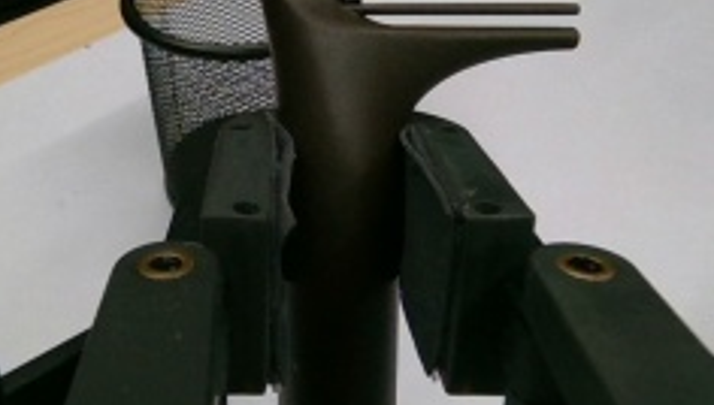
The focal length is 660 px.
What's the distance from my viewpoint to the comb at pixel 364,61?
95 millimeters
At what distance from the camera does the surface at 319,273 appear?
98 millimeters
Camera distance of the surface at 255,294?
78 millimeters
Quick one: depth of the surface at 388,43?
96 millimeters
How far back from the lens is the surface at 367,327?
101 millimeters
